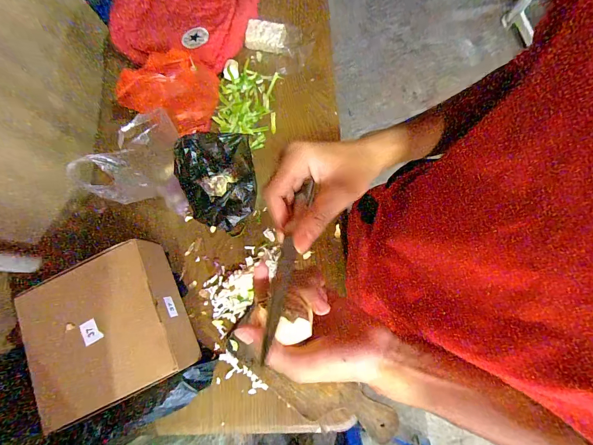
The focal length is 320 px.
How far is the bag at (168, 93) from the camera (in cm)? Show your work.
Endpoints: (115, 92), (218, 92)
Actual size ≈ 23.1 cm
Size in pixels = 218 - 115 = 103 px
Depth = focal length * actual size / size in pixels = 320 * 23.1 / 103 = 71.8 cm
